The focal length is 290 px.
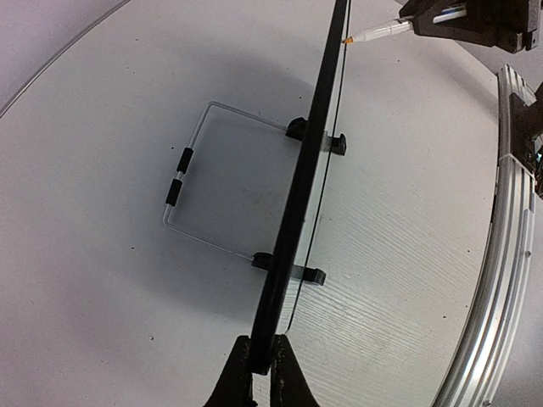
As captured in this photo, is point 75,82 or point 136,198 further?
point 75,82

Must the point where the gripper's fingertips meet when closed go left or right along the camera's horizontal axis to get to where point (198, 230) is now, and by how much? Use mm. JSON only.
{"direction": "left", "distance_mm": 68}

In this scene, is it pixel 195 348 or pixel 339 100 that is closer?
pixel 195 348

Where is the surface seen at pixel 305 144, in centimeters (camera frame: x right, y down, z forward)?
(1.2, -1.6, 8.2)

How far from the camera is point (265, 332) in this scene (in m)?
0.076

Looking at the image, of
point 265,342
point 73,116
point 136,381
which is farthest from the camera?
point 73,116

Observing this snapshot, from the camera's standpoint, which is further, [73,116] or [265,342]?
[73,116]

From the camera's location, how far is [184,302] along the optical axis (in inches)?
10.36

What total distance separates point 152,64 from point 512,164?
619mm

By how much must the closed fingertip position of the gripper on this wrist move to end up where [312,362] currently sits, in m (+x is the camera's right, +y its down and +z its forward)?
(0.049, 0.115, 0.165)

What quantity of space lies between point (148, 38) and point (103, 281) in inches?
13.62

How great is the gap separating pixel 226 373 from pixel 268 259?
217mm

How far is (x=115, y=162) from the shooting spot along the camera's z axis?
299mm

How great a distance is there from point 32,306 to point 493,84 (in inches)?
35.35

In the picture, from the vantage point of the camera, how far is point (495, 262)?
32.0 centimetres

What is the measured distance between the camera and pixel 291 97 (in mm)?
361

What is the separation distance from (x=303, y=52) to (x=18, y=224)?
0.453 metres

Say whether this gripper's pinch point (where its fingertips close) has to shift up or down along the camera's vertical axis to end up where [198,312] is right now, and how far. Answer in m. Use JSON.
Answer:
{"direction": "down", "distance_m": 0.059}

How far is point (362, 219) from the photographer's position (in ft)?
1.045

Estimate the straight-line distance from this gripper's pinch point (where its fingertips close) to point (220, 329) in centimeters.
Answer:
18.7

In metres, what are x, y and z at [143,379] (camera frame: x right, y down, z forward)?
(-0.119, 0.179, 0.230)

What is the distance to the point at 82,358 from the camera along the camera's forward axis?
0.225 meters

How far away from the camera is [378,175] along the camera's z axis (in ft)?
1.118

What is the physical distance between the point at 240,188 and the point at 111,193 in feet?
0.471

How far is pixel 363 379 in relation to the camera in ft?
0.847

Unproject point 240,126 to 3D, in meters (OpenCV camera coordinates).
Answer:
(-0.028, -0.085, 0.335)

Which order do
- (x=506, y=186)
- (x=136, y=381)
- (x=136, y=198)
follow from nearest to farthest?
1. (x=136, y=381)
2. (x=136, y=198)
3. (x=506, y=186)
